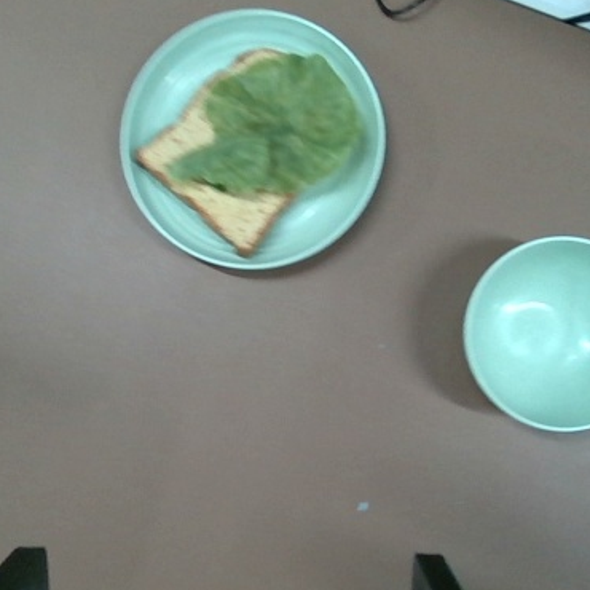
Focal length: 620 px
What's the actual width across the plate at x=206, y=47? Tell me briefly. Edge to edge, the plate at x=206, y=47 spans 20.2 centimetres.
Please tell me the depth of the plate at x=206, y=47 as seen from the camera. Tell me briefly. The z-distance from the camera to the plate at x=206, y=47 is 48.1 centimetres.
